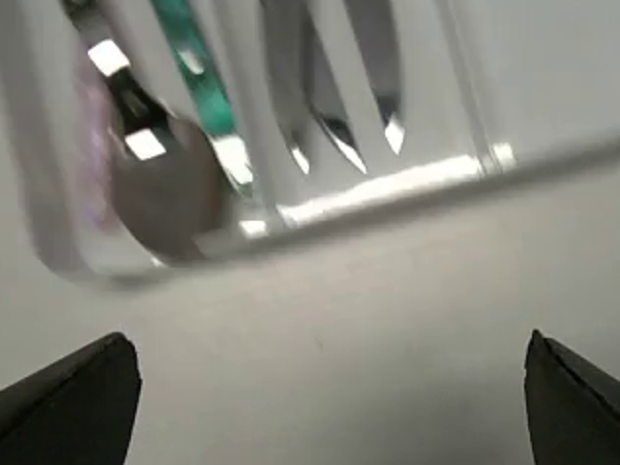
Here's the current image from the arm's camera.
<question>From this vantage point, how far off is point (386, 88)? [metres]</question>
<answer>That's 0.289 metres.</answer>
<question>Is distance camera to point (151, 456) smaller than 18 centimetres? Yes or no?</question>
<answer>no</answer>
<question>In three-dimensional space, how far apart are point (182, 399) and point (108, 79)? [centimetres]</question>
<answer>That's roughly 12.5 centimetres.</answer>
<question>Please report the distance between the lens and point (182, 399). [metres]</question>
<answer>Around 0.294 metres.</answer>
